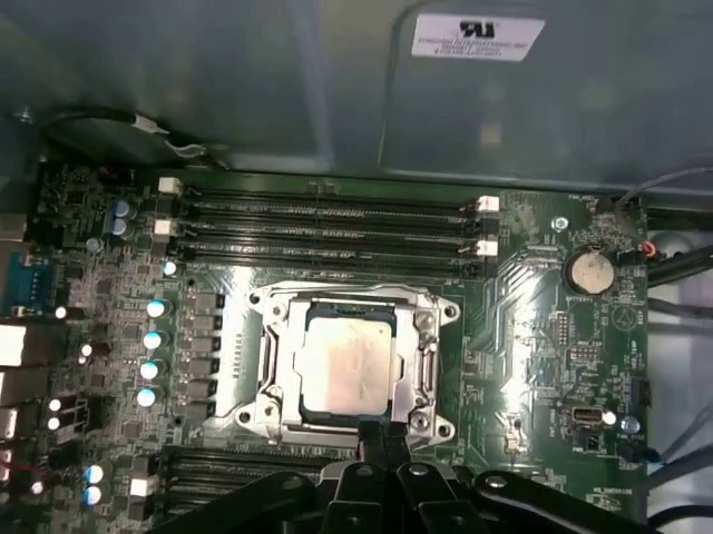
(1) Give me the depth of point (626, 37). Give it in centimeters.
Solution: It's 10.6 cm away.
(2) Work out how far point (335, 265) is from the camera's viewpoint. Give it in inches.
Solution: Point (335, 265) sits about 8.4 in away.
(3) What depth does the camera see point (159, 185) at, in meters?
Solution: Depth: 0.202 m.
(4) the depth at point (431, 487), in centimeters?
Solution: Maybe 10.5 cm.
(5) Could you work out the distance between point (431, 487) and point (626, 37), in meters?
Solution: Approximately 0.119 m.
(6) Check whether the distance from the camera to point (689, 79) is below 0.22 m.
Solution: yes
